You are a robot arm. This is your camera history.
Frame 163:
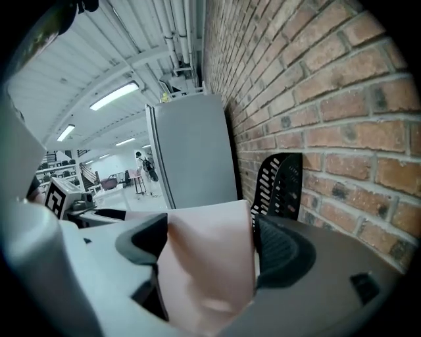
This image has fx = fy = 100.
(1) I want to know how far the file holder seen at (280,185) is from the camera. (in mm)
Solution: 227 mm
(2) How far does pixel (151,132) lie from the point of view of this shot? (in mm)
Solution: 602 mm
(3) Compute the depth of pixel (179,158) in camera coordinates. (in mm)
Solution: 656 mm
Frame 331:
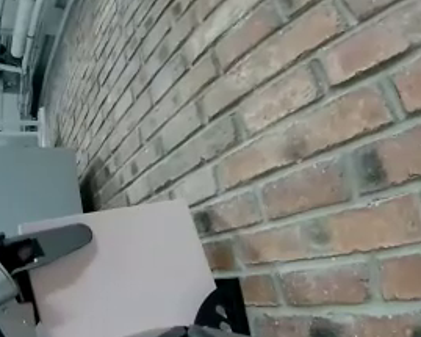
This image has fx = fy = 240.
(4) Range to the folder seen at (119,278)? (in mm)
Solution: 238 mm
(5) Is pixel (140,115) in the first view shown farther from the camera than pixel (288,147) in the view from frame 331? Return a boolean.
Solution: true
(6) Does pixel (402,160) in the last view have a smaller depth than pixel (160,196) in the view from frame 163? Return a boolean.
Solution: true
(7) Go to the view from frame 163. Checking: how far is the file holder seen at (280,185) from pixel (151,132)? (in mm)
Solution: 749 mm
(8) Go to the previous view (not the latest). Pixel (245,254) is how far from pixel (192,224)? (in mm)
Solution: 67 mm
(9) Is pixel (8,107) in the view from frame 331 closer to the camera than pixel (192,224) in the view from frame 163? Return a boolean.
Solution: false
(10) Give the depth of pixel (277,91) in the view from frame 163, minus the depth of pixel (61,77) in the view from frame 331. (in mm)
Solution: -904 mm
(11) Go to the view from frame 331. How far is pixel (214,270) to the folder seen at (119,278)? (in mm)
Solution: 174 mm
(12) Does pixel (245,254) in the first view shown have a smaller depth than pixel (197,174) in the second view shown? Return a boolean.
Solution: true
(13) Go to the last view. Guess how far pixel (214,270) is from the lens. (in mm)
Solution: 363 mm
